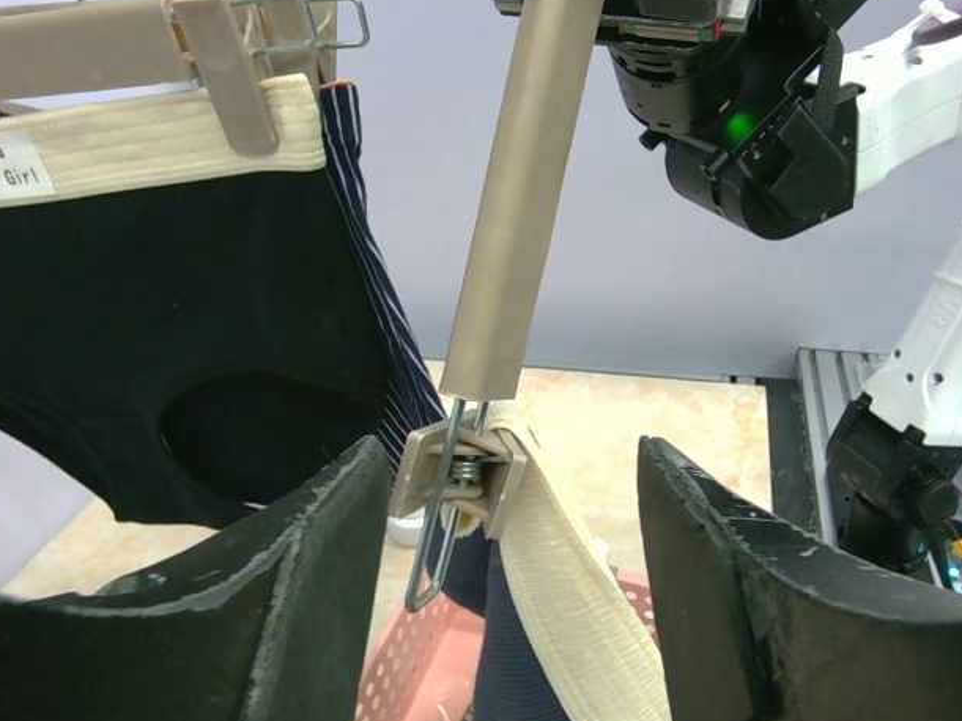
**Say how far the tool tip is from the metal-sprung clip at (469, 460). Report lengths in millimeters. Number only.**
13

